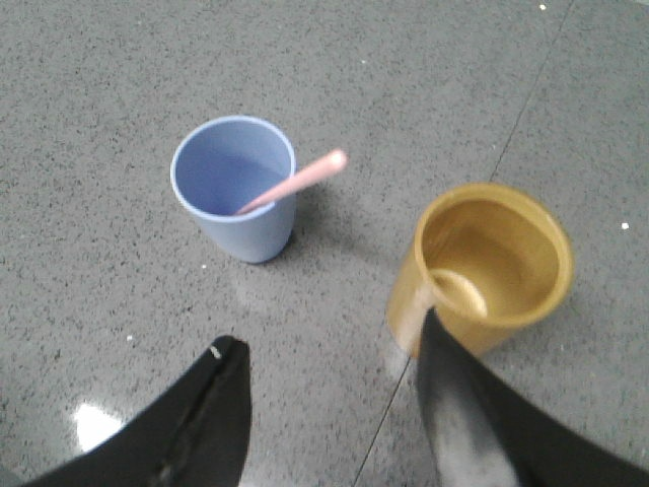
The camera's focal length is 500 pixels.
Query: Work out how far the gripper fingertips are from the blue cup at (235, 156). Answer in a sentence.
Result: The separation between the fingertips and the blue cup at (235, 156) measures 26.5cm.
